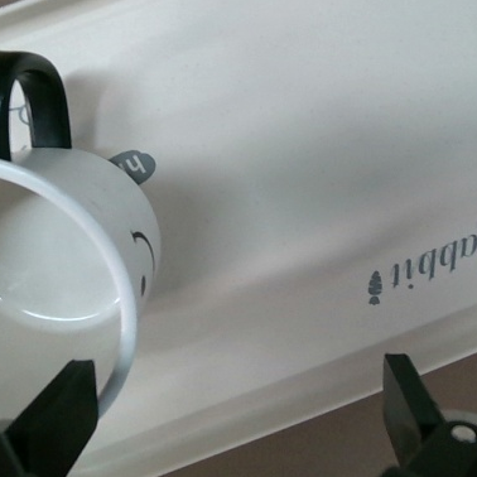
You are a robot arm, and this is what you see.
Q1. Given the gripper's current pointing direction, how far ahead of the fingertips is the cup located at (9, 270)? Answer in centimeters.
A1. 5.7 centimeters

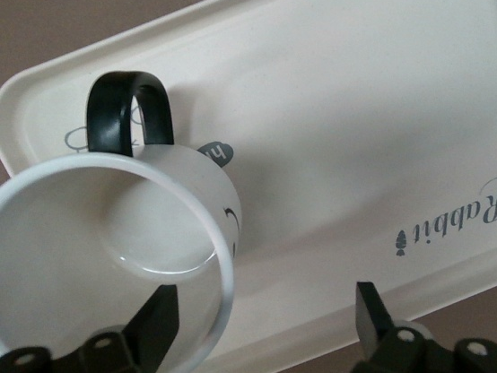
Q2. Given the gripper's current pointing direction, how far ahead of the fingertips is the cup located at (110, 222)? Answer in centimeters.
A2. 4.4 centimeters

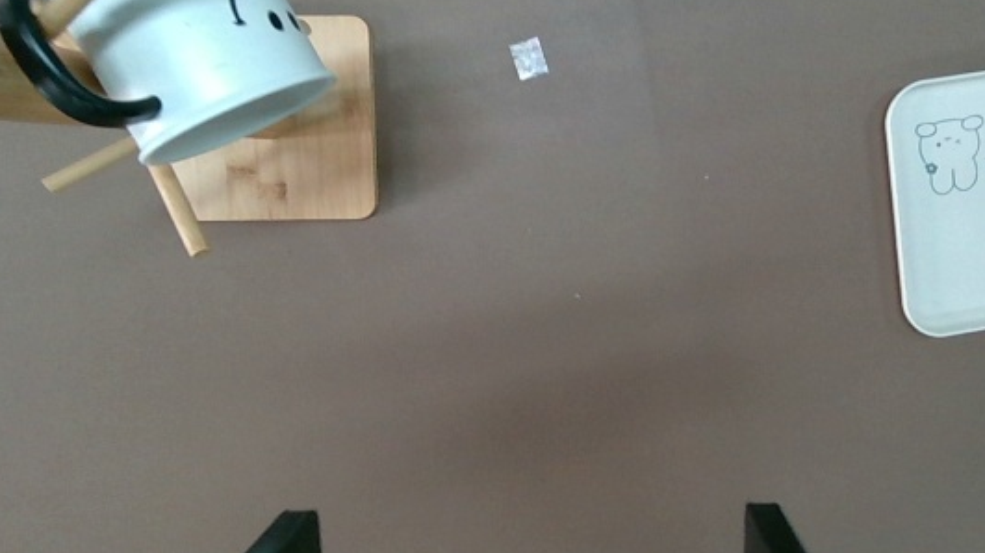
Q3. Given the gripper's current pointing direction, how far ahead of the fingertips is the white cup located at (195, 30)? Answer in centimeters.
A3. 13.6 centimeters

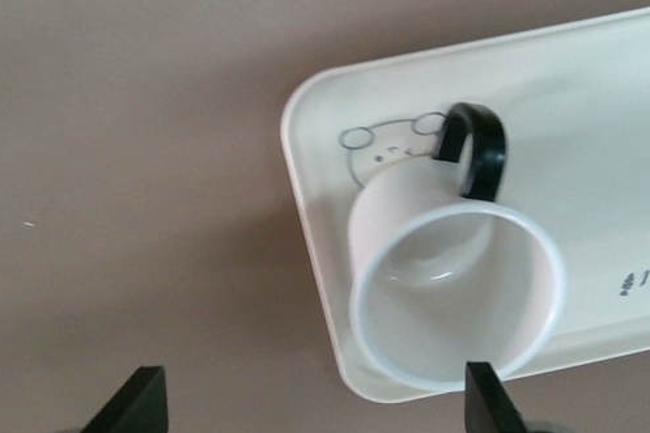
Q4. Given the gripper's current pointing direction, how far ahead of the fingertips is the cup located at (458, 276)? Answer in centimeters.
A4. 14.8 centimeters

